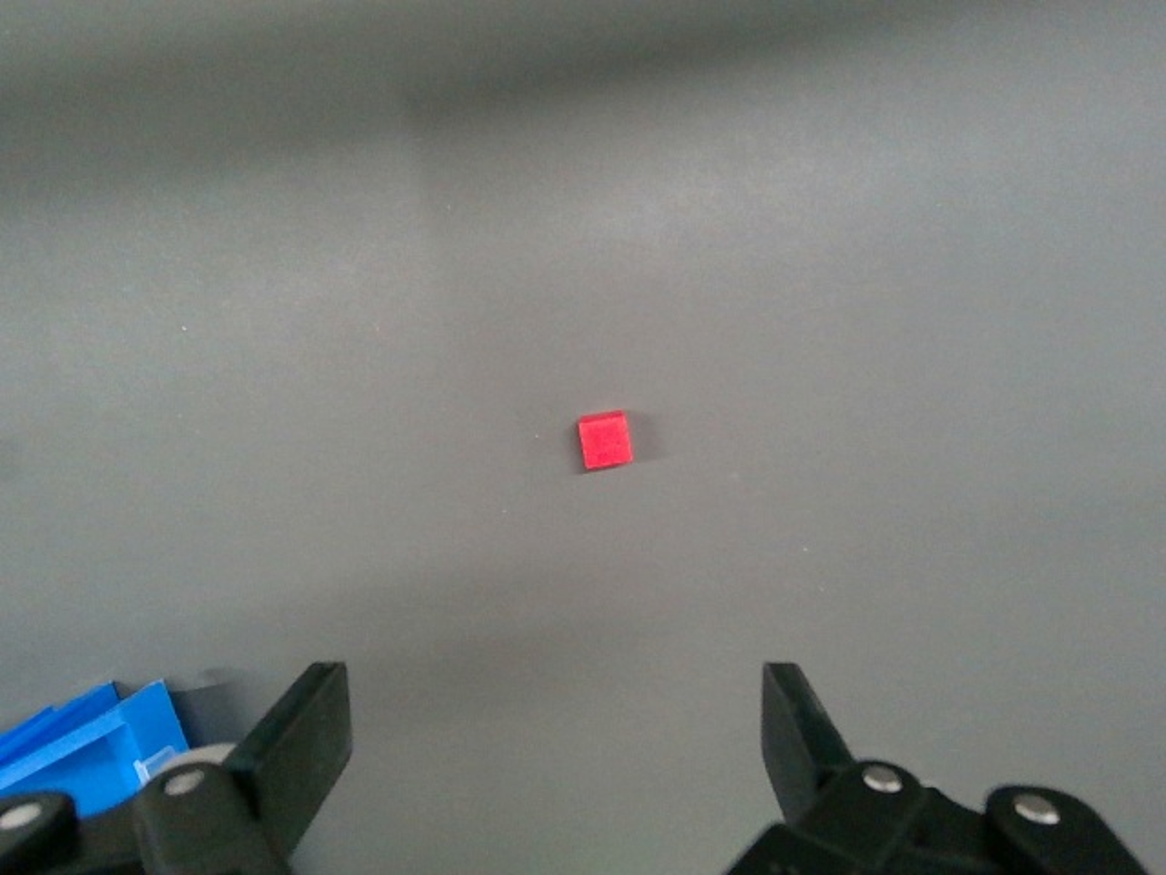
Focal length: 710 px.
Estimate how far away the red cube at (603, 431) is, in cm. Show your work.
Physical span ≈ 4.2 cm
Endpoints: (601, 412), (609, 465)
Apparent span = √((609 - 601)² + (465 - 412)²) = 54 px
Depth = focal length × physical span / apparent span = 710 × 4.2 / 54 = 55.2 cm
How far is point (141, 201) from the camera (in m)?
0.542
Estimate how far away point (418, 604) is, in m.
0.589
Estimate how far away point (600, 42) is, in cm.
52.5
